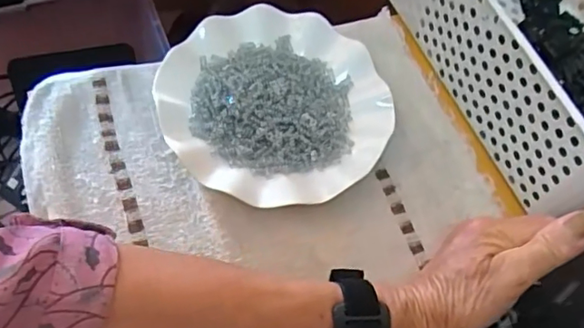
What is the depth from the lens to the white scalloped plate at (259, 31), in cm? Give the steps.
Opposite edges: (154, 105), (394, 105)
Actual size parallel to the image plane: about 19.8 cm
Size in pixels = 394 - 154 = 240 px
Focal length: about 540 px
Depth = focal length * actual size / size in pixels = 540 * 19.8 / 240 = 44.5 cm
